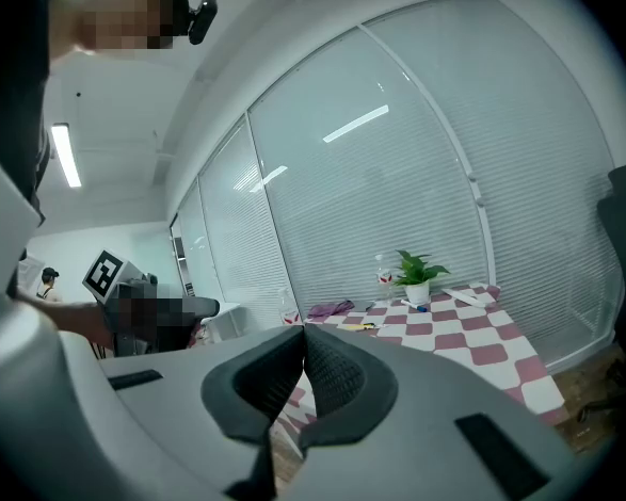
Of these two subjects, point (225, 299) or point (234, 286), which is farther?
point (225, 299)

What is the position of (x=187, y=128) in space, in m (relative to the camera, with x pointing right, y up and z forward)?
(-2.010, 1.953, 1.762)

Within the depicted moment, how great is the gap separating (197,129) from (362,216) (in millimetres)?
2448

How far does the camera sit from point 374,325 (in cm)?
54.8

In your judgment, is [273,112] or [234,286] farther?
[234,286]

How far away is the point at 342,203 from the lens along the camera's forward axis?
0.83 metres

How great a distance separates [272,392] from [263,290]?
1278mm

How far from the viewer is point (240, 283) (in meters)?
1.43

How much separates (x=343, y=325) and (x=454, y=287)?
524mm

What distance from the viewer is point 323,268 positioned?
956 mm

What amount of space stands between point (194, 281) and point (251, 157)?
2152 millimetres

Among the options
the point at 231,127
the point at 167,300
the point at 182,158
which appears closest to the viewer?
the point at 167,300

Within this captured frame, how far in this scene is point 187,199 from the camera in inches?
78.32

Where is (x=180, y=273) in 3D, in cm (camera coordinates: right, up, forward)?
(-279.2, -51.1, 280.7)

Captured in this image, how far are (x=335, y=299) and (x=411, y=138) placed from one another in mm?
943

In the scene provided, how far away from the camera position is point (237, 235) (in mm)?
1348

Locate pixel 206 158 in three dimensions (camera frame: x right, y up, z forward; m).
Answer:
(-1.216, 1.052, 1.467)

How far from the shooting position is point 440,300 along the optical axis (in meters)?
0.54

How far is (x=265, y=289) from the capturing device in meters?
1.25

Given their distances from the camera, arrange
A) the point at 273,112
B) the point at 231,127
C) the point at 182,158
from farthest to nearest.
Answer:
the point at 182,158 → the point at 231,127 → the point at 273,112

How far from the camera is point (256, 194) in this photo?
1149 mm

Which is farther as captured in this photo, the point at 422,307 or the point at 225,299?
the point at 225,299

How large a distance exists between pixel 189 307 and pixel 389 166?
86.6cm
